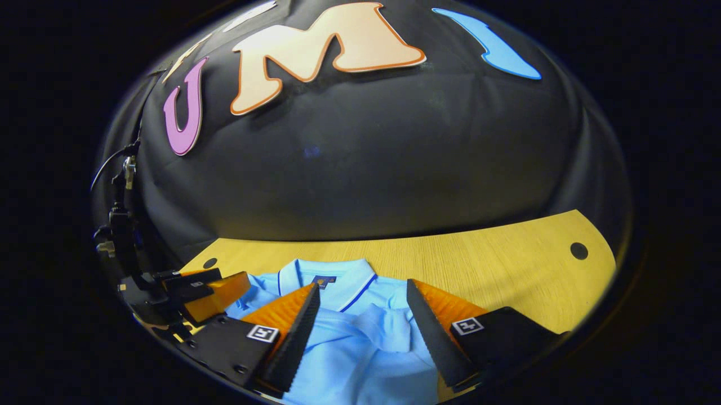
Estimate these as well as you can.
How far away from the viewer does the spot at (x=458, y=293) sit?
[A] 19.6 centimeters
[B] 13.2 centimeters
[A] 19.6 centimeters
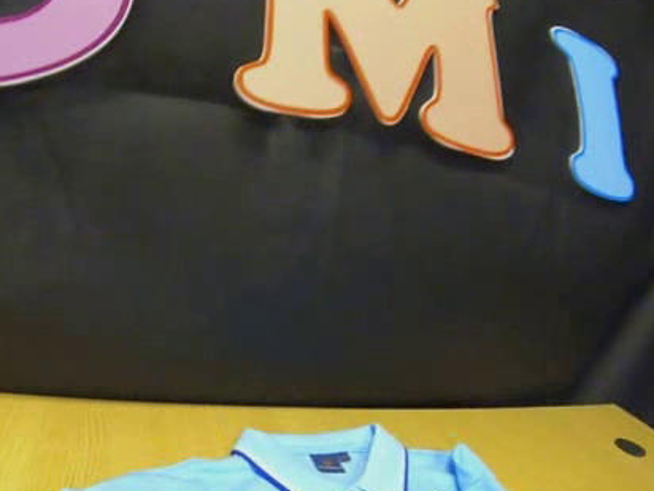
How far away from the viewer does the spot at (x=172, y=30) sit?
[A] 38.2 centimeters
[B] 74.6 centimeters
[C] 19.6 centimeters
[A] 38.2 centimeters
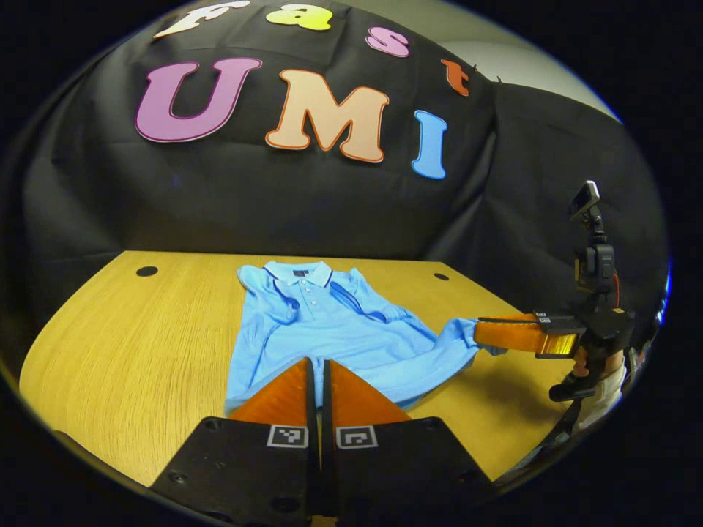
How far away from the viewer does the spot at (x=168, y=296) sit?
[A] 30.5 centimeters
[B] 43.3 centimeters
[A] 30.5 centimeters
